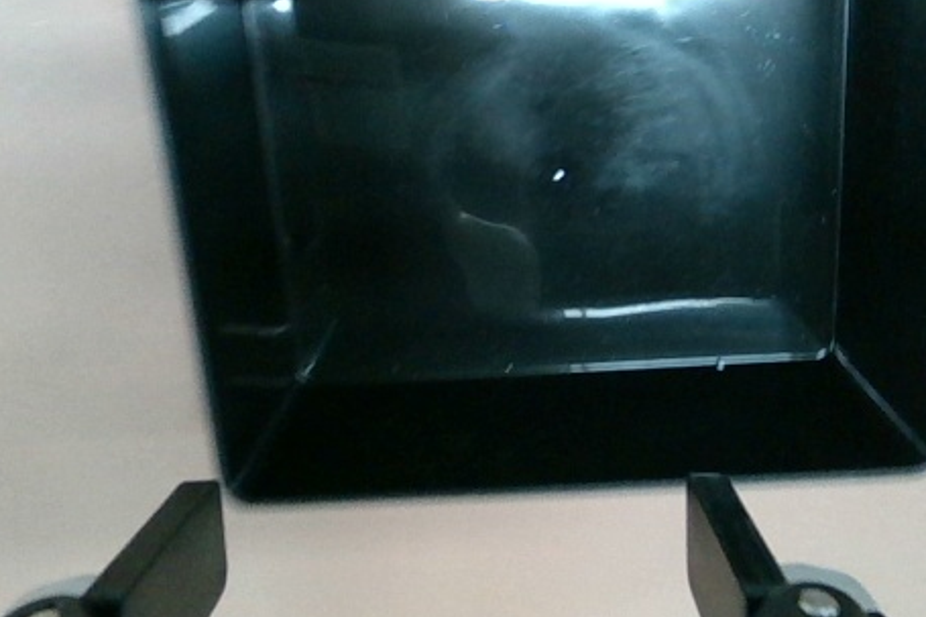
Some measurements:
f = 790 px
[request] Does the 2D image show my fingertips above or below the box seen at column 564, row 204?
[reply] Below
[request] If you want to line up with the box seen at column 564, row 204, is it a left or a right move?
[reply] Right
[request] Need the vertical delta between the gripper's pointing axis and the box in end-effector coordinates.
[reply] Up by 1.2 in
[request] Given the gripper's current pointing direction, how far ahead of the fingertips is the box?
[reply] 10.3 in
